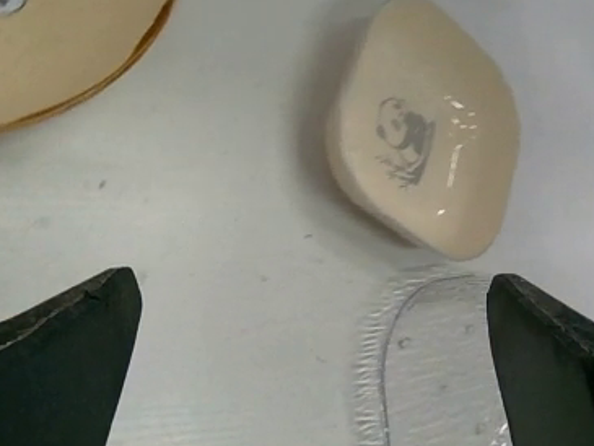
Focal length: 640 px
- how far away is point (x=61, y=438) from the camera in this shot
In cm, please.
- 11.4 centimeters from the camera.
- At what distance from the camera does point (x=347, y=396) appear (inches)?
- About 14.1 inches.
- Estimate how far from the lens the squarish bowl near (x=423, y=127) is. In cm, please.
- The depth is 41.6 centimeters.
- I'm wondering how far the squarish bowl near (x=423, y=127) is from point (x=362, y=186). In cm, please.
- ~10.2 centimeters
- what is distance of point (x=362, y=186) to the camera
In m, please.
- Its depth is about 0.338 meters.
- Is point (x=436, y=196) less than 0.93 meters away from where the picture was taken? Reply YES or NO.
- YES
